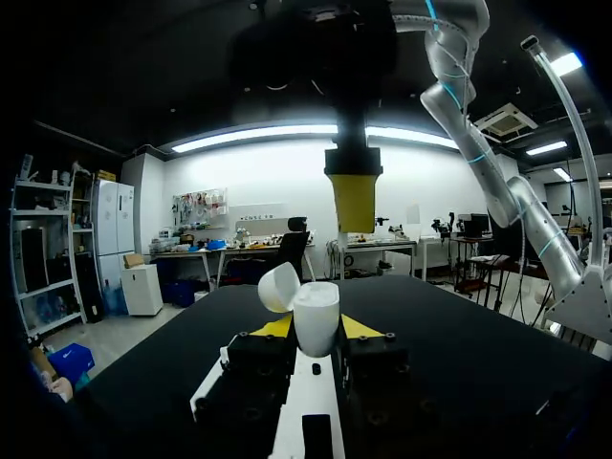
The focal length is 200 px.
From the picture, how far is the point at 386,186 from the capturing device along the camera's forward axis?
3.17 metres

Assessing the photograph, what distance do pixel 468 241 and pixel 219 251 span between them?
324.4cm

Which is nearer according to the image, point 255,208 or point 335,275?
point 335,275

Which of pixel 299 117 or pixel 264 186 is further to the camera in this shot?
pixel 264 186

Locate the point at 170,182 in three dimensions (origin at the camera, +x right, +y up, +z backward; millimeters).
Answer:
(-2834, 1113, -2943)

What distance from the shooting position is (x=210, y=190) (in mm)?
2975

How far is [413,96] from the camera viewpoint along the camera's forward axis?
8.495ft

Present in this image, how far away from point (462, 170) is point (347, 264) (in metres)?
3.18

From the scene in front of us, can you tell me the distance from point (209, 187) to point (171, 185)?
0.93 meters

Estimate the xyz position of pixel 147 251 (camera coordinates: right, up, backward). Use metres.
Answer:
(-2.879, -0.171, -2.458)

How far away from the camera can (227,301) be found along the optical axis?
0.49 m

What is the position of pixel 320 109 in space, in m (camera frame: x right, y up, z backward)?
(0.011, 2.003, -2.614)

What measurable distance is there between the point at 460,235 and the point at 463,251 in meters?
0.54

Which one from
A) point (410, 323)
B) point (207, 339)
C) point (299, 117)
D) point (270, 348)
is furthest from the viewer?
point (299, 117)

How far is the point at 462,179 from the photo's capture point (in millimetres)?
3267

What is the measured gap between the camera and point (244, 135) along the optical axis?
2.62 m

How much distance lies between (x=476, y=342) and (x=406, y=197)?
333.4 cm

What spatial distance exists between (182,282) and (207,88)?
2969 mm

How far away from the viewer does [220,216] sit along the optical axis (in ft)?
9.85

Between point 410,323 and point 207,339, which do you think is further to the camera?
point 410,323

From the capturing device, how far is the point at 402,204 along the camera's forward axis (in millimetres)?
3169

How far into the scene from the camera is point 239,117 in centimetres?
252.5

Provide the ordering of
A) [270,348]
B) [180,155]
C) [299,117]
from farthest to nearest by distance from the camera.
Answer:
[180,155] > [299,117] > [270,348]
